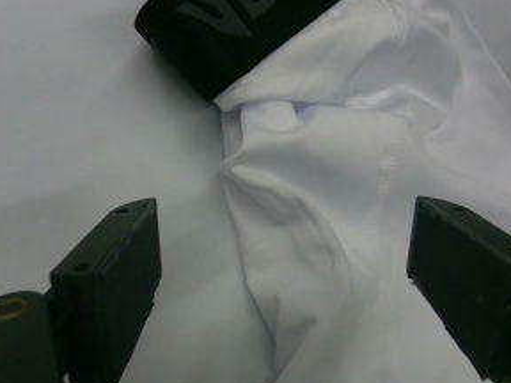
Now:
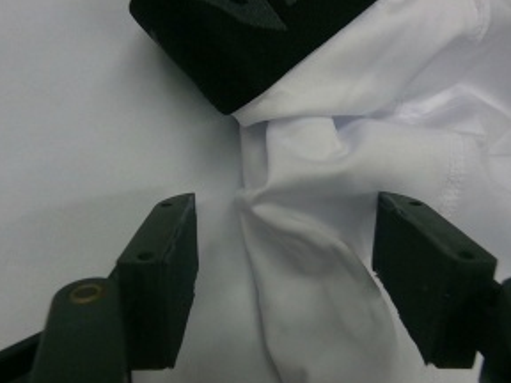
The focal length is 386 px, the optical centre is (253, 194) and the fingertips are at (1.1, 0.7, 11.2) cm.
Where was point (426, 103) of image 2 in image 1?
[371, 98]
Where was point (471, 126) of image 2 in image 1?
[402, 111]
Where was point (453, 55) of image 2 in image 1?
[383, 58]
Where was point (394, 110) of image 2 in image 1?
[345, 103]
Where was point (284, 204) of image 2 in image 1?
[256, 166]
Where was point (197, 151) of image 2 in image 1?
[185, 137]
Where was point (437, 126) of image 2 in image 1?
[374, 110]
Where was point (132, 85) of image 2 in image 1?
[134, 86]
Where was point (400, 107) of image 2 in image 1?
[349, 100]
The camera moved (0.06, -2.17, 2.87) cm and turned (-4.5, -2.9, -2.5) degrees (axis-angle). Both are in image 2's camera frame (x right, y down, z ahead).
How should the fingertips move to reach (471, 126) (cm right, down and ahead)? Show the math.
In image 1: (402, 111)
Lens distortion: small
Corrected for the turn = (402, 111) rotated by (4.5, 2.9, 2.5) degrees = (433, 84)
Parallax in y = 84 − 126 = -42 px
Pixels from centre = 84 − 194 = -110 px
Depth = (focal length × move down − pixels from centre × move ahead) ÷ parallax = (386 × (-2.17) − (-110) × 2.87) ÷ (-42) = (-837.62 − (-315.7)) ÷ (-42) = -521.92 ÷ (-42) = 12.4 cm
Right of the camera = (x − centre x) × depth ÷ focal length = (471 − 253) × 12.4 ÷ 386 = 7.0 cm
Down from the camera = (y − centre y) × depth ÷ focal length = (126 − 194) × 12.4 ÷ 386 = -2.2 cm
Offset = (right, down, depth) − fingertips = (7.0, -2.2, 12.4) − (1.1, 0.7, 11.2) = (5.9, -2.9, 1.2) cm
Would closing now pinch that exact spot? no
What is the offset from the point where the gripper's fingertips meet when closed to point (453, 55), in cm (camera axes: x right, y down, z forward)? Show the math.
In image 1: (383, 58)
Lens distortion: small
Corrected for the turn = (383, 58) rotated by (4.5, 2.9, 2.5) degrees = (417, 26)
Parallax in x = 417 − 453 = -36 px
Pixels from centre = 417 − 253 = 164 px
Depth = (focal length × move right − pixels from centre × move ahead) ÷ parallax = (386 × 0.06 − 164 × 2.87) ÷ (-36) = (23.16 − 470.68) ÷ (-36) = -447.52 ÷ (-36) = 12.4 cm
Right of the camera = (x − centre x) × depth ÷ focal length = (453 − 253) × 12.4 ÷ 386 = 6.4 cm
Down from the camera = (y − centre y) × depth ÷ focal length = (55 − 194) × 12.4 ÷ 386 = -4.5 cm
Offset = (right, down, depth) − fingertips = (6.4, -4.5, 12.4) − (1.1, 0.7, 11.2) = (5.3, -5.2, 1.2) cm
Would closing now pinch that exact spot? no
